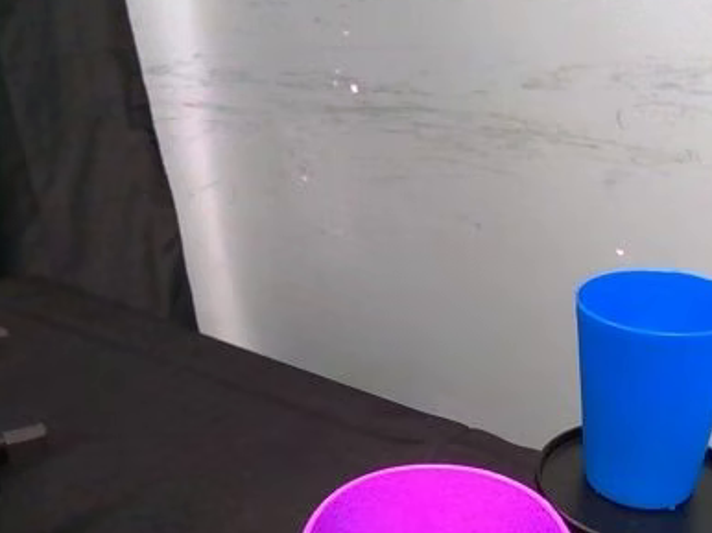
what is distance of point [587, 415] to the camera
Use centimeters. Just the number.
28.4
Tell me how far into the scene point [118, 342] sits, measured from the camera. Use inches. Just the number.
26.1
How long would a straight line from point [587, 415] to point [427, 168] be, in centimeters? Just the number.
55.2
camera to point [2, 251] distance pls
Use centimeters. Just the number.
87.1
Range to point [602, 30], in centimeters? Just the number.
65.3
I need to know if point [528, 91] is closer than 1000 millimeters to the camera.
Yes.
